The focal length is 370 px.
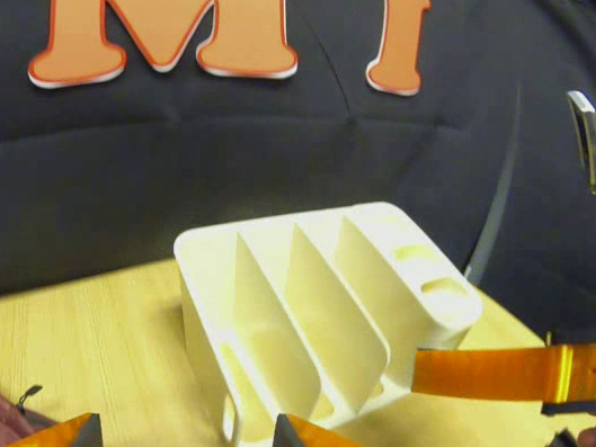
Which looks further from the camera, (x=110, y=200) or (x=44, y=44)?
(x=110, y=200)

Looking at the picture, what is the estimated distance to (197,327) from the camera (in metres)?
0.357

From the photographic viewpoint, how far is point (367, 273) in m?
0.470

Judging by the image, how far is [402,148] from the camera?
29.83 inches

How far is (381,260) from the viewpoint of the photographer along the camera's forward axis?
1.477 feet

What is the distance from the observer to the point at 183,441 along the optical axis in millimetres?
329

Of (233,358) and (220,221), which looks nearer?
(233,358)

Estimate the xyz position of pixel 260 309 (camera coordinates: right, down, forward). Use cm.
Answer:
(-4.3, 11.7, 42.5)

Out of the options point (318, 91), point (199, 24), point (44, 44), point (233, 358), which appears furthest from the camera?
point (318, 91)

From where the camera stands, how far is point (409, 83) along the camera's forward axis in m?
0.663

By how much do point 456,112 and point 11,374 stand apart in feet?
3.472

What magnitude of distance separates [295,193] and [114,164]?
1.072ft

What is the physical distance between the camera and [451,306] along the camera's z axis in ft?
1.419

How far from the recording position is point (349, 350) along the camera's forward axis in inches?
16.15

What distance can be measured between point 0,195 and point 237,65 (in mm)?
395

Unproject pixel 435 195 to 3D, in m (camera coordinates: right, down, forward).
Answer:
(0.373, -0.096, 0.918)

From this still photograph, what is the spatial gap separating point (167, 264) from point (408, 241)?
433 mm
